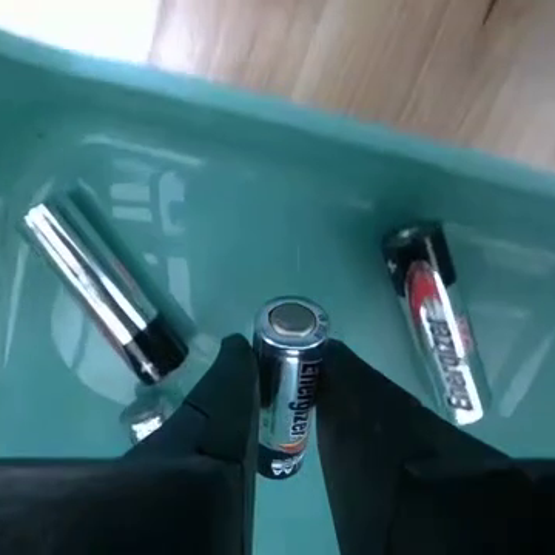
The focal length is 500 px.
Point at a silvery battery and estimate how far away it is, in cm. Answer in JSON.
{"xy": [292, 321], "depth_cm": 9.2}
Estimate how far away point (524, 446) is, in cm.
13.6
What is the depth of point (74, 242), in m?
0.11
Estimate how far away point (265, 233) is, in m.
0.12
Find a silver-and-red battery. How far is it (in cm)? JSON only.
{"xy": [415, 245], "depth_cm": 11.0}
